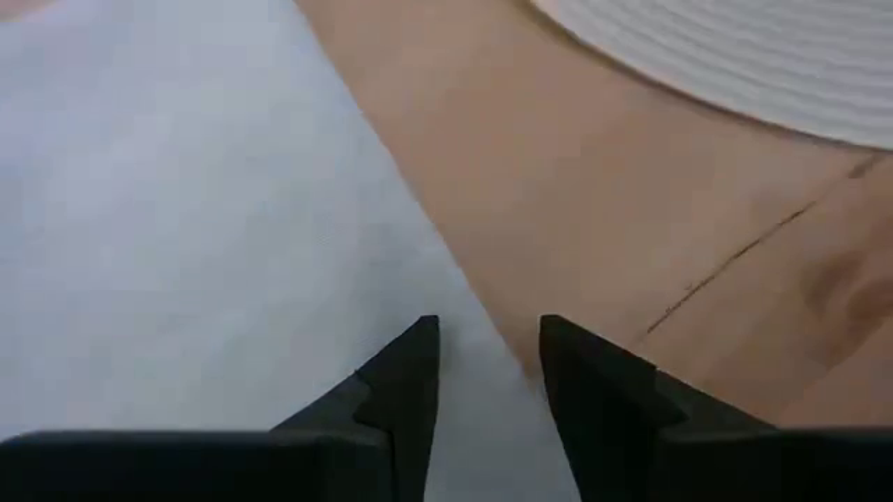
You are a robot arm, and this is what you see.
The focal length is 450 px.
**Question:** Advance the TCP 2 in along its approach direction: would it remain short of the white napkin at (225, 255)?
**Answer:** No

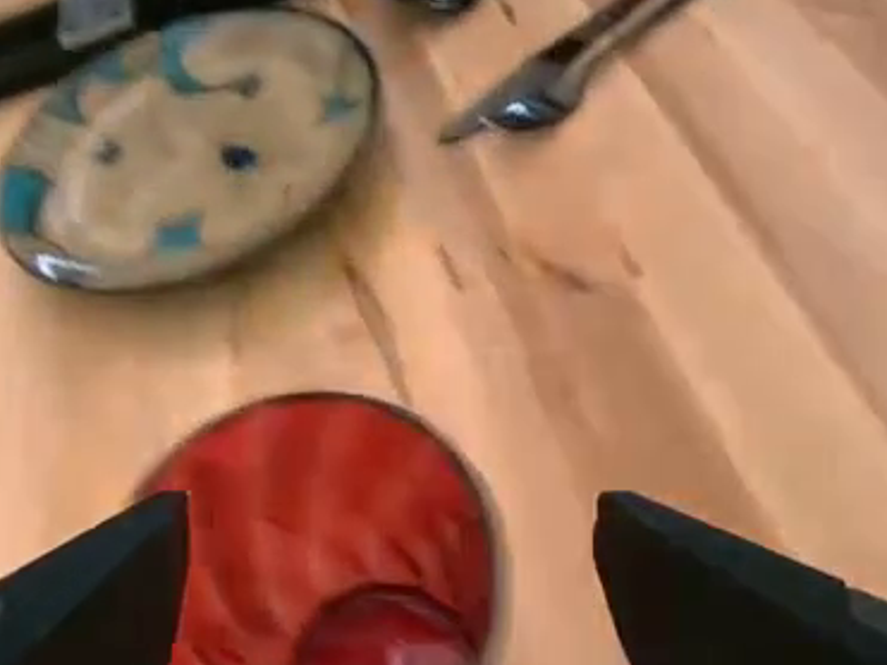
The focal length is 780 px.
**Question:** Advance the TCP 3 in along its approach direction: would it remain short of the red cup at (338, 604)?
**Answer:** No

